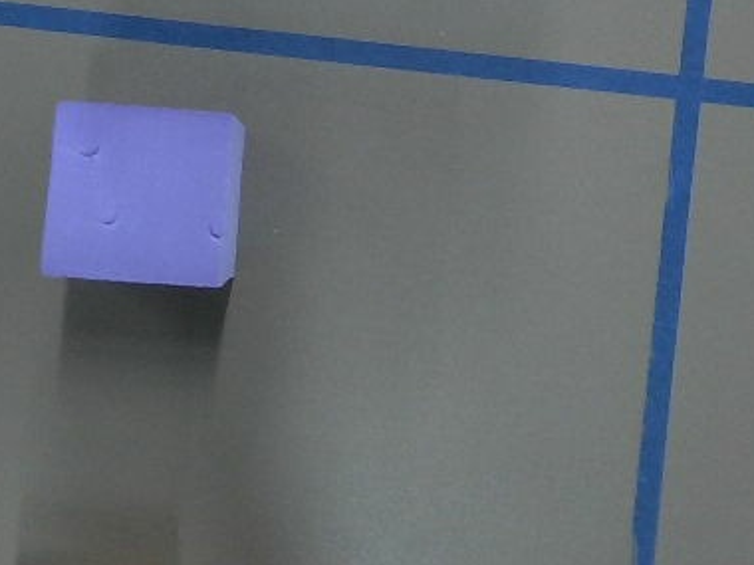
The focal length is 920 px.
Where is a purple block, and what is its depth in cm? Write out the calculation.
Position in the image: (141, 195)
Edge pixels: (136, 284), (150, 108)
Apparent span = √((150 − 136)² + (284 − 108)²) = 177 px
True span ≈ 5.9 cm
Depth = focal length × true span / apparent span = 920 × 5.9 / 177 = 30.7 cm
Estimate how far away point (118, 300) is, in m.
0.368
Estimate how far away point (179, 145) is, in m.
0.309
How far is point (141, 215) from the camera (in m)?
0.308
